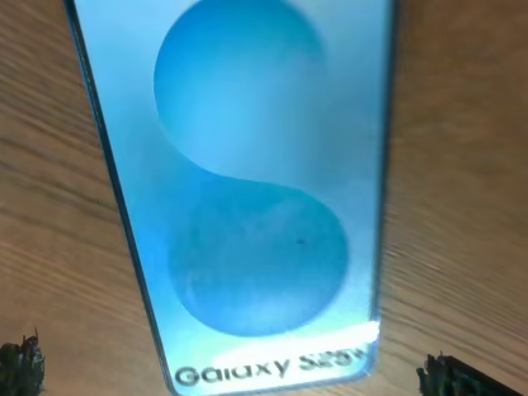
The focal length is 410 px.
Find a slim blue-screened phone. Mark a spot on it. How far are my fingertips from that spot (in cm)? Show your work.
Where the fingertips would meet: at (236, 374), depth ≈ 9.5 cm
Slim blue-screened phone: at (237, 84), depth ≈ 10.4 cm
Forward = object depth − fingertip depth = 10.4 − 9.5 = 0.9 cm
Right of the fingertips ≈ 0.0 cm
Down from the fingertips ≈ -7.0 cm
Straight-line distance = √(forward² + right² + down²) = √(0.9² + 0.0² + (-7.0)²) = 7.1 cm
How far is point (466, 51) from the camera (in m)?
0.113
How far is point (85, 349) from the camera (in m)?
0.147
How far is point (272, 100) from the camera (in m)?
0.106
